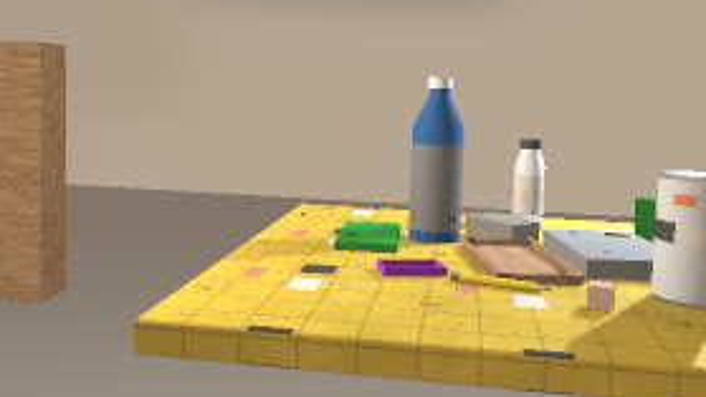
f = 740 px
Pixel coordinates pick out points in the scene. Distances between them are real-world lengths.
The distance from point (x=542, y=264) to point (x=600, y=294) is 17.0 cm.
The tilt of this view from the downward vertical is 81°.
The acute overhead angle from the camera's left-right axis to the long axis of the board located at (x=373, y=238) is 85°.
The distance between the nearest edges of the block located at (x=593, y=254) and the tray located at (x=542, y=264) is 1.3 cm.
